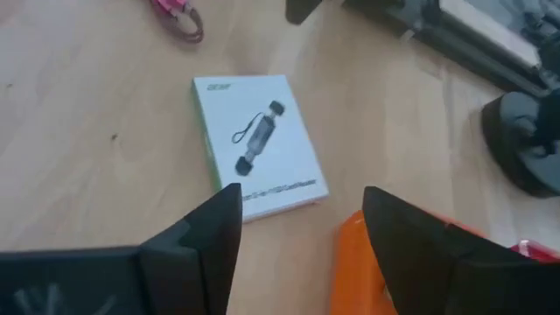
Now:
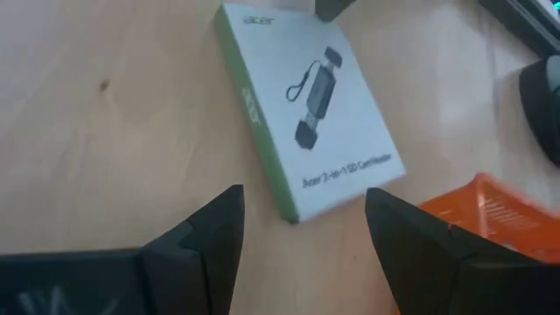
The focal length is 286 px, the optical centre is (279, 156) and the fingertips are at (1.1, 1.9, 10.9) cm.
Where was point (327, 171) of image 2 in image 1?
[257, 191]
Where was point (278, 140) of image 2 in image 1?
[222, 170]
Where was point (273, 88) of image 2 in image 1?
[223, 134]
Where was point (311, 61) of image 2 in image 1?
[256, 113]
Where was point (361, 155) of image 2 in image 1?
[288, 180]
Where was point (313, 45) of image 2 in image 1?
[260, 100]
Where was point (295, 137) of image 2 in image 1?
[235, 168]
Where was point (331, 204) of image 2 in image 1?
[257, 215]
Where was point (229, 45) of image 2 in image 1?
[197, 106]
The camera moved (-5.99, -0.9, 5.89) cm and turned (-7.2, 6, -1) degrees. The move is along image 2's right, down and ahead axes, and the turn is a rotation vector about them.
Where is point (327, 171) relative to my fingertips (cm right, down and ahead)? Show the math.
Same point in image 1: (257, 191)
Lens distortion: small
Corrected for the turn = (257, 191) rotated by (7.2, -6, 1) degrees = (226, 154)
Shift in x = 226 − 327 = -101 px
Pixels from centre = 226 − 279 = -53 px
Depth = (focal length × move right − pixels from centre × move ahead) / shift = (286 × (-5.99) − (-53) × 5.89) / (-101) = (-1713.14 − (-312.17)) / (-101) = -1400.97 / (-101) = 13.9 cm
Right of the camera = (x − centre x) × depth / focal length = (327 − 279) × 13.9 / 286 = 2.3 cm
Down from the camera = (y − centre y) × depth / focal length = (171 − 156) × 13.9 / 286 = 0.7 cm
From the fingertips = (right, down, depth) − fingertips = (2.3, 0.7, 13.9) − (1.1, 1.9, 10.9) = (1.2, -1.2, 3.0) cm
Would the fingertips close on that exact spot? no
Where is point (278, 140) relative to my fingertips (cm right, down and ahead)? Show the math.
Same point in image 1: (222, 170)
Lens distortion: small
Corrected for the turn = (222, 170) rotated by (7.2, -6, 1) degrees = (190, 133)
Shift in x = 190 − 278 = -88 px
Pixels from centre = 190 − 279 = -89 px
Depth = (focal length × move right − pixels from centre × move ahead) / shift = (286 × (-5.99) − (-89) × 5.89) / (-88) = (-1713.14 − (-524.21)) / (-88) = -1188.93 / (-88) = 13.5 cm
Right of the camera = (x − centre x) × depth / focal length = (278 − 279) × 13.5 / 286 = 0.0 cm
Down from the camera = (y − centre y) × depth / focal length = (140 − 156) × 13.5 / 286 = -0.8 cm
From the fingertips = (right, down, depth) − fingertips = (0.0, -0.8, 13.5) − (1.1, 1.9, 10.9) = (-1.1, -2.7, 2.6) cm
Would the fingertips close on that exact spot? no
